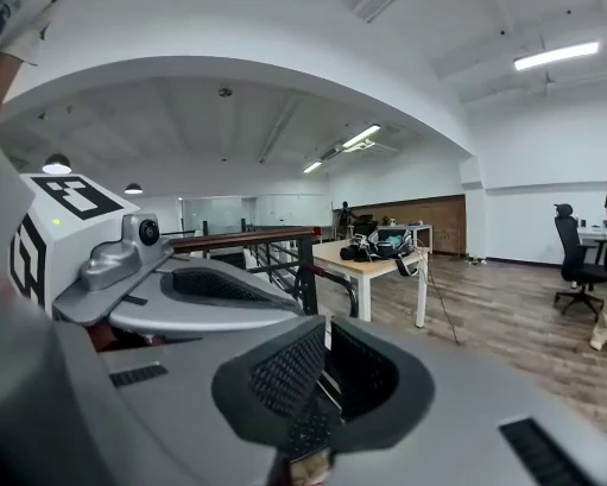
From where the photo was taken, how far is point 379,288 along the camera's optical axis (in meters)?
2.46

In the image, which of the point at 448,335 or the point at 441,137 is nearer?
the point at 448,335

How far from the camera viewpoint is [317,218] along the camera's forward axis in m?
6.80

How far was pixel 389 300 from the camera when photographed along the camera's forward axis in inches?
80.30

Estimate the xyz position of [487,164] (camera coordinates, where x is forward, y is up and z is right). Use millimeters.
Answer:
(2163, 1451, 3452)

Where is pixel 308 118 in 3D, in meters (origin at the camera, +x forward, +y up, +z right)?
(3.538, 2.824, 0.046)

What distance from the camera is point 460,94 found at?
1.93 metres

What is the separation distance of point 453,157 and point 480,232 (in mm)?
1732

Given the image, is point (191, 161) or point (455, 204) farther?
point (191, 161)

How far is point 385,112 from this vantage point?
145.2 centimetres

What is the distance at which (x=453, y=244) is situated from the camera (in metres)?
3.25

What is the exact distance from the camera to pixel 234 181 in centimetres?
618.1

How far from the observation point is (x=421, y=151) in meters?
3.51

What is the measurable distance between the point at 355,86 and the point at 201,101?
343.8 centimetres

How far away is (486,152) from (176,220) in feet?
30.41

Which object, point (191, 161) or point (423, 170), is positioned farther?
point (191, 161)

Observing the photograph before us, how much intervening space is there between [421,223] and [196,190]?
23.340 ft

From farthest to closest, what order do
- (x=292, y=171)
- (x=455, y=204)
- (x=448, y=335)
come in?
1. (x=292, y=171)
2. (x=455, y=204)
3. (x=448, y=335)

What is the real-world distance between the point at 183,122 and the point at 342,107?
12.523 ft

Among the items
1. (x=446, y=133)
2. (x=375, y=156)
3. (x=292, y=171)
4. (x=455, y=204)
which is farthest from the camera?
(x=292, y=171)

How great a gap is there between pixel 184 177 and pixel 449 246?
8.19 meters

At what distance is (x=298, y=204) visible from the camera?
6704 millimetres

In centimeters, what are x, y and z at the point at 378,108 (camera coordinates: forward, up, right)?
(140.6, 133.8, 71.6)
